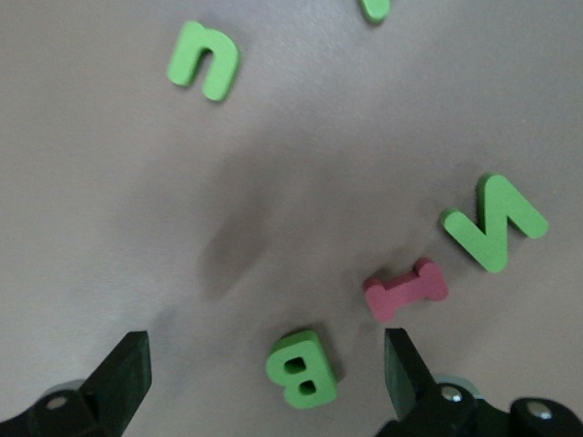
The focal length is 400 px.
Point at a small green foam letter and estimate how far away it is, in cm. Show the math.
Location: (196, 39)
Edge pixels: (174, 49), (236, 74)
Size in pixels = sqrt((236 - 174)**2 + (74 - 49)**2) = 67 px
True size ~ 2.5 cm
Distance = focal length * true size / size in pixels = 400 * 2.5 / 67 = 14.9 cm
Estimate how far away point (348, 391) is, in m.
0.181
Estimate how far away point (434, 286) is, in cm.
16.1
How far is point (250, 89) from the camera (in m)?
0.157
